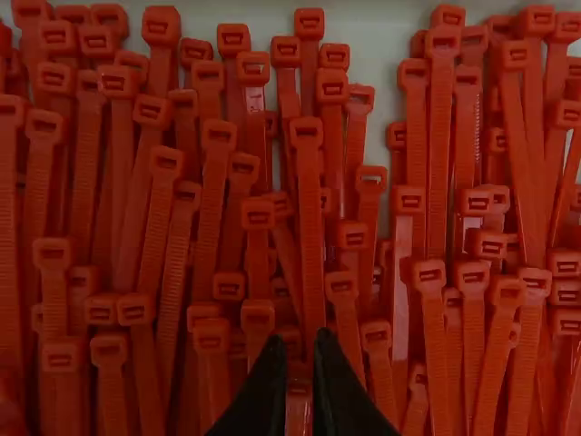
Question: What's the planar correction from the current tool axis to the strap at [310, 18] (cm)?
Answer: Move the gripper 0.3 cm to the right and 8.1 cm up.

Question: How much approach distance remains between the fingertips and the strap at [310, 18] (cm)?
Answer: 5.4 cm ahead.

